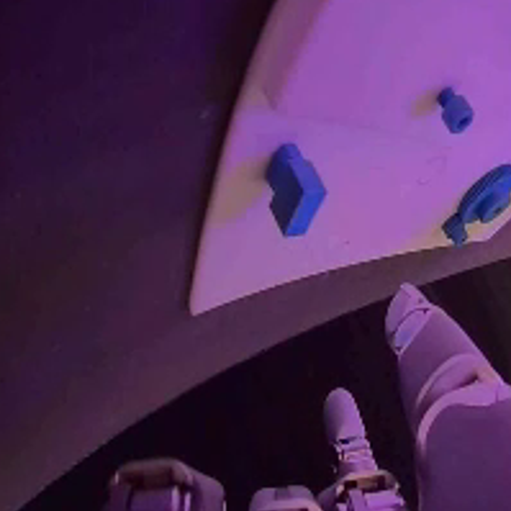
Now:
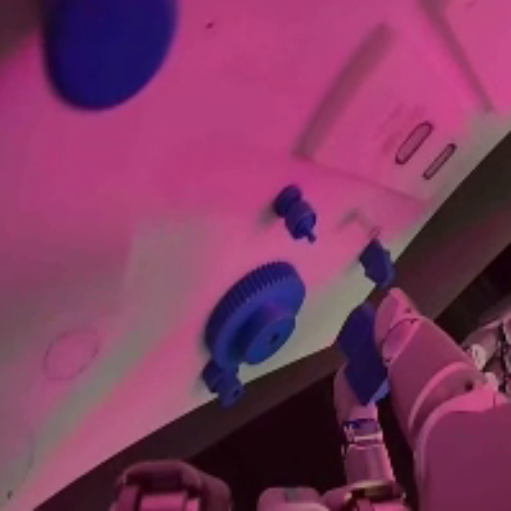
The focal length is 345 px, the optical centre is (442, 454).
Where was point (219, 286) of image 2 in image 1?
[486, 167]
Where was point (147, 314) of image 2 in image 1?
[460, 167]
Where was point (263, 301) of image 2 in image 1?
[502, 184]
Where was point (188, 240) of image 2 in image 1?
[496, 136]
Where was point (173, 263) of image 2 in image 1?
[485, 144]
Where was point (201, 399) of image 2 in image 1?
[428, 242]
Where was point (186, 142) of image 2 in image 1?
out of view
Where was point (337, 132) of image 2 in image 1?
out of view
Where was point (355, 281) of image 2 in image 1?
out of view
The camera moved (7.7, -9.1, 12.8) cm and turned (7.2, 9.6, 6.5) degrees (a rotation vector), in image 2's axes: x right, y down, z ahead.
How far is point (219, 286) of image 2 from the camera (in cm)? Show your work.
Match in image 1: (486, 167)
Lens distortion: too large to triangulate
Depth by eye ~ 13.3 cm
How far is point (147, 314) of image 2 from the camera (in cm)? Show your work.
Match in image 1: (460, 167)
Lens distortion: too large to triangulate
Depth by eye ~ 10.5 cm
